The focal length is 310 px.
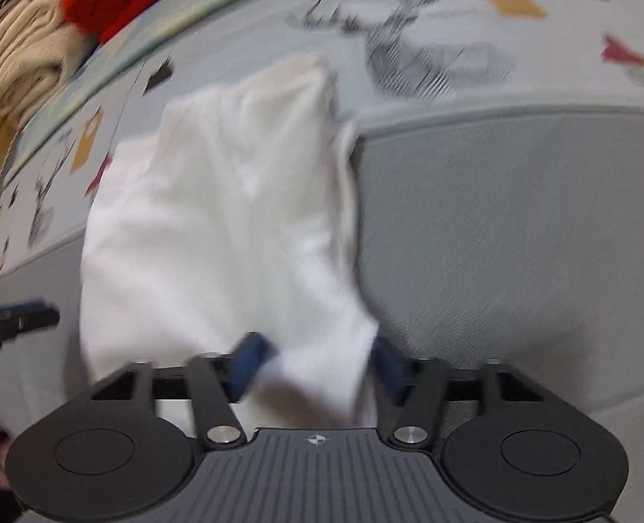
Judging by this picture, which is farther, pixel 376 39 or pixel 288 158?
pixel 376 39

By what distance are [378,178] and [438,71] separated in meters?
0.103

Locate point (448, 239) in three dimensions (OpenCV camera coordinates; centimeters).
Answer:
(6.9, -1.2, 16.5)

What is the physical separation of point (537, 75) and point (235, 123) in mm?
216

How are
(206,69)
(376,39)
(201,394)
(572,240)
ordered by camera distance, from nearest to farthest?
(201,394) < (572,240) < (376,39) < (206,69)

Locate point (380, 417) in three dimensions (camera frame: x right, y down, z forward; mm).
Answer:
(27, 72, 134)

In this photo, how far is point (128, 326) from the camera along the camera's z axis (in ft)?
0.534

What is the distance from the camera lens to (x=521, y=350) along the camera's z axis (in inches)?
5.34

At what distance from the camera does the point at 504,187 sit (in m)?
0.160

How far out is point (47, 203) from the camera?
0.394m

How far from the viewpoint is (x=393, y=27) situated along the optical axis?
220 mm

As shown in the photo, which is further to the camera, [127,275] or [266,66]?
[266,66]

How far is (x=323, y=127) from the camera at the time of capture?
16.9 cm

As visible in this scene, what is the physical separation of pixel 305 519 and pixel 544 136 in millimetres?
222

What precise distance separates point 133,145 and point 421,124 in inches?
9.52

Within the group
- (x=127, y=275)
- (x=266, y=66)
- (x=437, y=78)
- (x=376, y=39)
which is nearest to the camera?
(x=127, y=275)

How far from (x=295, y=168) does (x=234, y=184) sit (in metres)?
0.033

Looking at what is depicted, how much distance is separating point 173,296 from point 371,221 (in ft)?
0.388

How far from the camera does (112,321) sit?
0.167 m

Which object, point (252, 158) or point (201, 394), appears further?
point (252, 158)

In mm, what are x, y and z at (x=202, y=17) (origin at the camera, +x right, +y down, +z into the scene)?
(-183, -379, 362)

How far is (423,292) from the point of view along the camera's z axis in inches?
6.39

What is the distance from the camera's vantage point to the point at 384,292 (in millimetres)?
169
